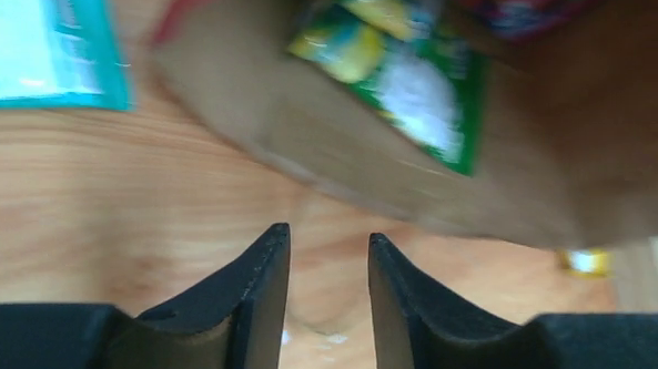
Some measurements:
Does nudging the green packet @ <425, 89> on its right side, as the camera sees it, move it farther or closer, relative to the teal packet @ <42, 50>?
closer
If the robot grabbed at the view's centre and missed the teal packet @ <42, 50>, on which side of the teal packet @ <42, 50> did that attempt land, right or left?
right
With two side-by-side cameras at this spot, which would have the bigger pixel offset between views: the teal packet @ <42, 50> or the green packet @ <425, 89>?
the teal packet
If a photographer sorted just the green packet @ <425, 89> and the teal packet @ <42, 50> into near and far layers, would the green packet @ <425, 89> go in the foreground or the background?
the background
